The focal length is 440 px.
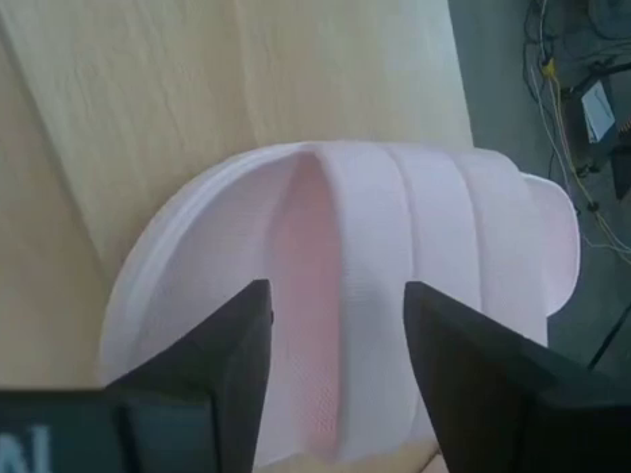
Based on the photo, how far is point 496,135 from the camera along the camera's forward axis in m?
2.270

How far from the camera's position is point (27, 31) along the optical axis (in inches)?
4.17

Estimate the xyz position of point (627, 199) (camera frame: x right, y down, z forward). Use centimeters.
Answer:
(238.0, -28.4, 346.7)

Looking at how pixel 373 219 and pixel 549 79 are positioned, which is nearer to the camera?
pixel 373 219

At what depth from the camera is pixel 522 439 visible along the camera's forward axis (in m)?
0.064

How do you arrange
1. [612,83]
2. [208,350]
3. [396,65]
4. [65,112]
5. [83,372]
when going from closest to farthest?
[208,350] → [65,112] → [396,65] → [83,372] → [612,83]

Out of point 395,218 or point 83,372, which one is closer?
point 395,218

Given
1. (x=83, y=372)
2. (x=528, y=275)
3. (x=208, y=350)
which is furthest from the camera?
(x=83, y=372)

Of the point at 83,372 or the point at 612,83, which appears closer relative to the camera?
the point at 83,372

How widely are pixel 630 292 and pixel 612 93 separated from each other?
64.97 inches

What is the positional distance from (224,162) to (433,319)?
7.8 centimetres

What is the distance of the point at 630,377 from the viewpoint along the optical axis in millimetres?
3748

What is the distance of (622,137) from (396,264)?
3.757m

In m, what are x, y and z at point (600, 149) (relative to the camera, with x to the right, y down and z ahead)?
(1.813, -0.556, 2.882)

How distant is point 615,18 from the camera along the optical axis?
95.88 inches

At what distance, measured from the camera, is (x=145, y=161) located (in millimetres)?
127

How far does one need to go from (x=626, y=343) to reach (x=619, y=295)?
18.59 inches

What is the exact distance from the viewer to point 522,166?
2458 millimetres

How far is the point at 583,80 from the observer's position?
2.771m

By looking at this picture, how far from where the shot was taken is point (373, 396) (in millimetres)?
125

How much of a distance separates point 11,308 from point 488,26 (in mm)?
2457

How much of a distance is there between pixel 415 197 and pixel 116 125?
89mm

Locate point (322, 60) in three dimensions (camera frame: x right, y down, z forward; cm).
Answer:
(0.2, -6.9, 17.1)
